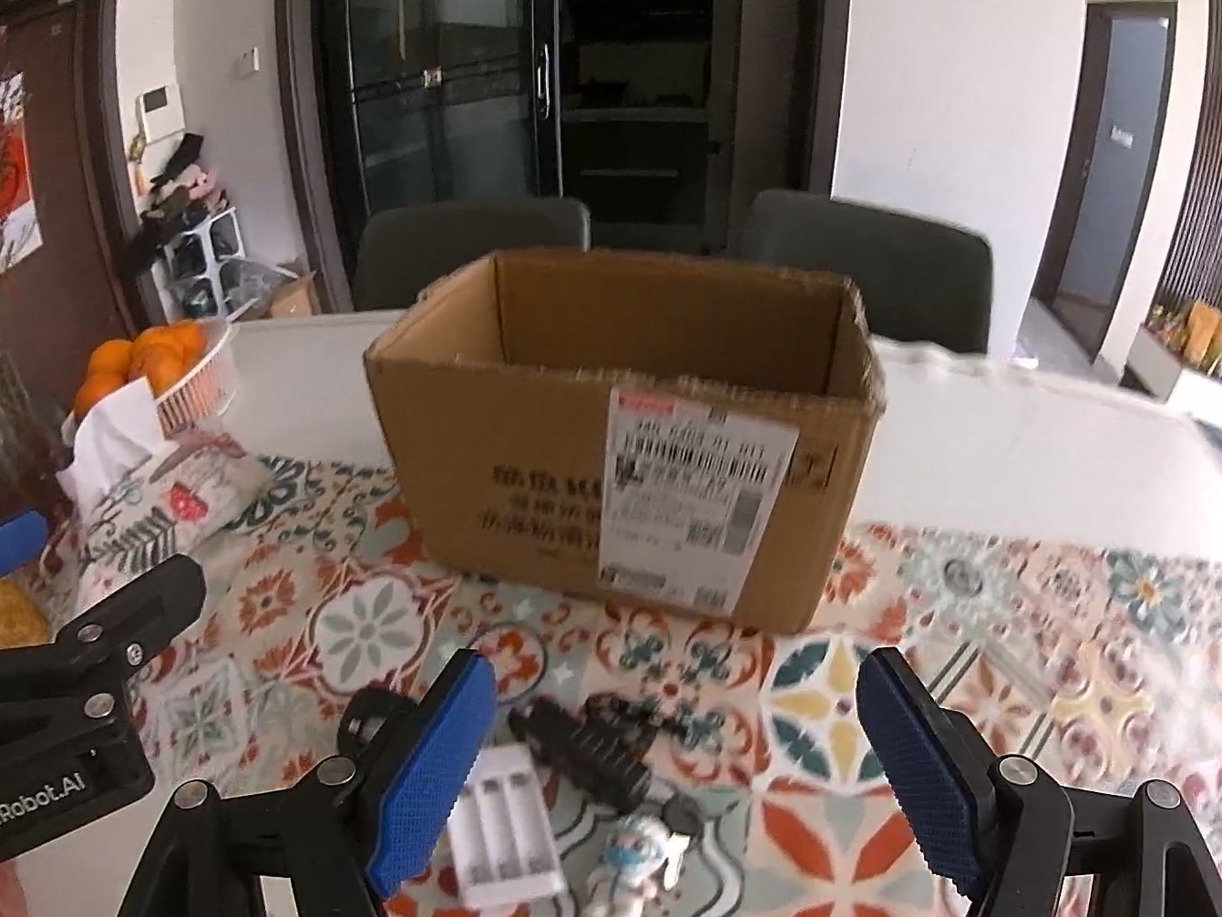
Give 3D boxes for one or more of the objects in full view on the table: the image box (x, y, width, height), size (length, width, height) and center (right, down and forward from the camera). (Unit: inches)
black plastic toy: [508, 698, 145, 116], [2.7, 1.1, 1.1], [-0.6, 5.3, 9.2] in

